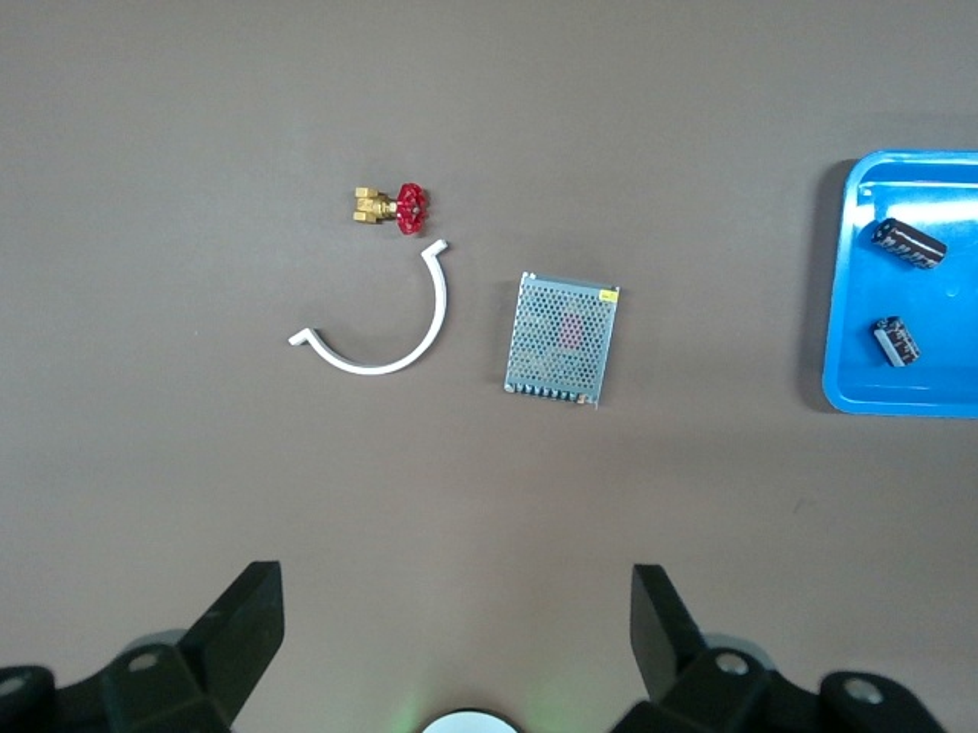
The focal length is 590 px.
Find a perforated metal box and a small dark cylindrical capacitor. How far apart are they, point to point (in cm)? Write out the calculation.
Perforated metal box: pixel (566, 316), depth ≈ 60.4 cm
Small dark cylindrical capacitor: pixel (897, 237), depth ≈ 58.7 cm
Offset across the image ≈ 33.9 cm
Depth offset = 60.4 - 58.7 = 1.7 cm
Straight-line distance = √(offset across the image² + depth offset²) = √(33.9² + 1.7²) = 33.9 cm
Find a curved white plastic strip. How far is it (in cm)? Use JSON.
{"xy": [307, 336], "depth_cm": 63.4}
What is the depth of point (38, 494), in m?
0.702
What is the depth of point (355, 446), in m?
0.675
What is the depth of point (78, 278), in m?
0.659
